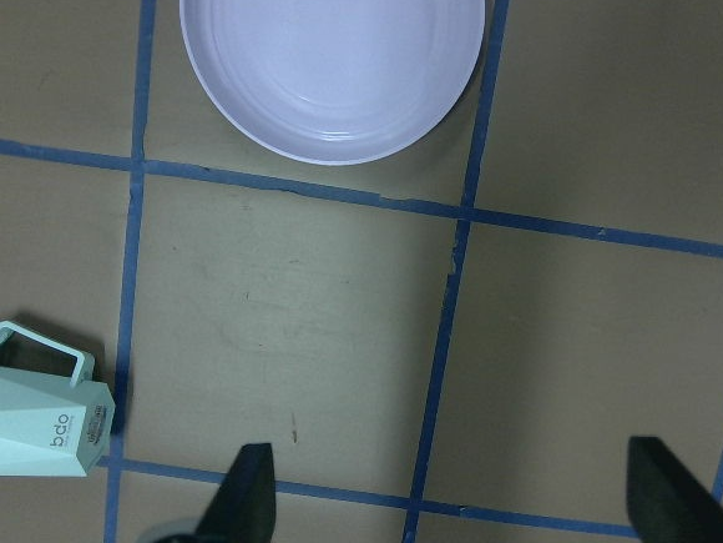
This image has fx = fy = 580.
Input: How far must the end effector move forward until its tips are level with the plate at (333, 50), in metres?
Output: 0.263
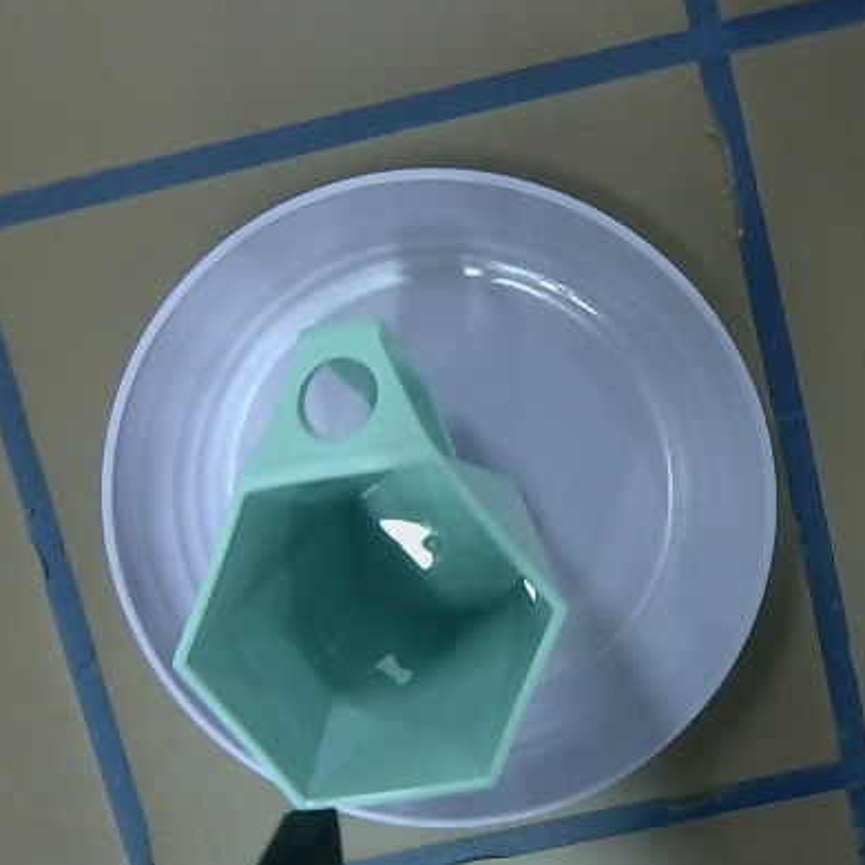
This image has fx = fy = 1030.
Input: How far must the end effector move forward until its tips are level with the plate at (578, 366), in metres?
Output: 0.168
